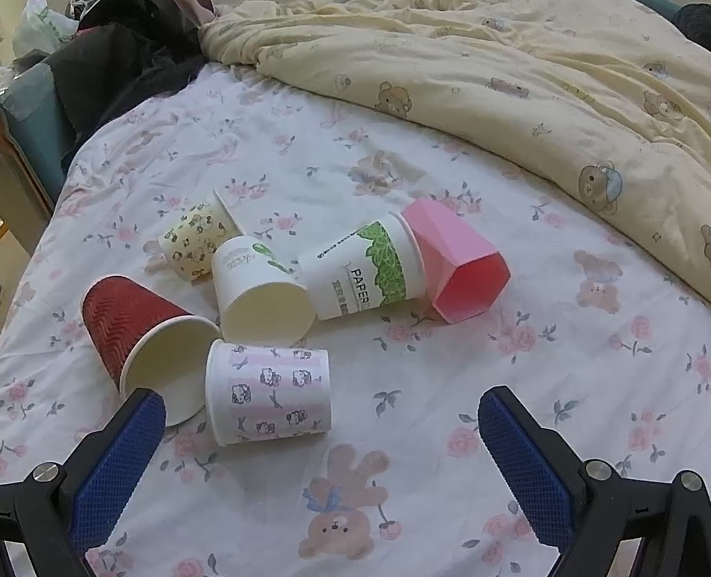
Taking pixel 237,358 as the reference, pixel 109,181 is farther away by 0.248 m.
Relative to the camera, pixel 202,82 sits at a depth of 0.678 m.
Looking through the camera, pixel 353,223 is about 0.379 m away.
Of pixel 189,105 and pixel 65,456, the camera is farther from pixel 189,105.
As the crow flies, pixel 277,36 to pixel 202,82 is 0.194 m.
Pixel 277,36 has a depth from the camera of 0.610 m.
